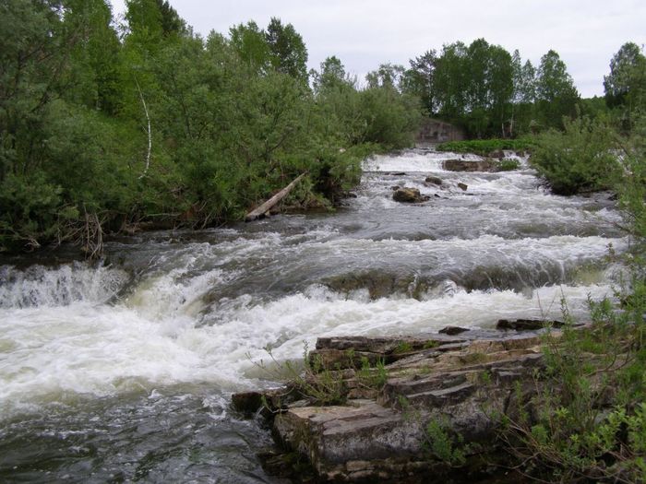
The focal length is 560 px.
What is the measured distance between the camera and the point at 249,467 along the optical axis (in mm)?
4945

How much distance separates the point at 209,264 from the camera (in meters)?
11.6

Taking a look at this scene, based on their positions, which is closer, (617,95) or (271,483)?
(271,483)

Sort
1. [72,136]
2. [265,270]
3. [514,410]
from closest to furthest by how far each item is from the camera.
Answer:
[514,410]
[265,270]
[72,136]

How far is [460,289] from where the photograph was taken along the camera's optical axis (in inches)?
378

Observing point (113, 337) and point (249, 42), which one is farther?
point (249, 42)

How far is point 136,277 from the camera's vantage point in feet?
37.8

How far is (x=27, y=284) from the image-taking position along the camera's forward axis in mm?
11344

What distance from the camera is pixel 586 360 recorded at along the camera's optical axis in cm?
441

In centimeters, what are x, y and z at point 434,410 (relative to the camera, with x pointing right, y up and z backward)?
(85, -129, -429)

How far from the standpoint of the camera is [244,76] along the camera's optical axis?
64.2 ft

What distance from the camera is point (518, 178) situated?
28062 millimetres

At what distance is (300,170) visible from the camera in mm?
19047

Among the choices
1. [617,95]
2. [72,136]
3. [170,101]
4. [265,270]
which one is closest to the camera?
[265,270]

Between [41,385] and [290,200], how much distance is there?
1226cm

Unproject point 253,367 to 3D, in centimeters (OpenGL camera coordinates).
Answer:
(-92, -165, -742)

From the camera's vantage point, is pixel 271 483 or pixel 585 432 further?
pixel 271 483

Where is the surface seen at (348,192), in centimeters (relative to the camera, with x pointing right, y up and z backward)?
(97, 190, -2155)

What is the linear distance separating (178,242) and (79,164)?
292 centimetres

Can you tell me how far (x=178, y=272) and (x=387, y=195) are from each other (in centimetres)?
1208

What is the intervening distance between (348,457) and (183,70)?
13.9 m

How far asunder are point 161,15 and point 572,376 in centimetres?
5284

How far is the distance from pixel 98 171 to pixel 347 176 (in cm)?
902
